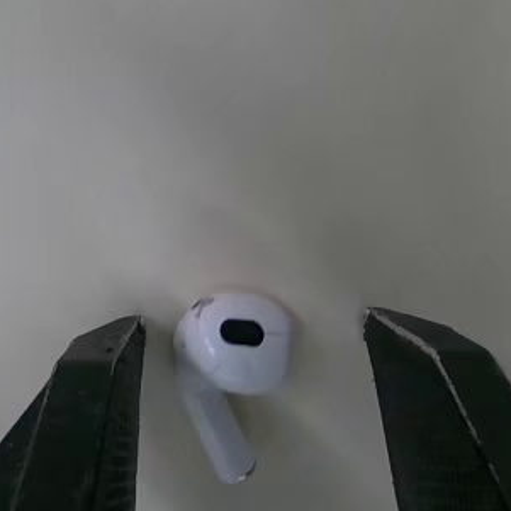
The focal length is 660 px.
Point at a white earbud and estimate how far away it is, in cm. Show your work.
Location: (231, 342)
Opposite edges: (179, 388), (272, 388)
Apparent size = 272 - 179 = 93 px
Actual size: about 1.5 cm
Depth = focal length * actual size / apparent size = 660 * 1.5 / 93 = 10.6 cm
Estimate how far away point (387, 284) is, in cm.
9.9
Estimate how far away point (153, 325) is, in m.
0.105
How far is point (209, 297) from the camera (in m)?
0.102
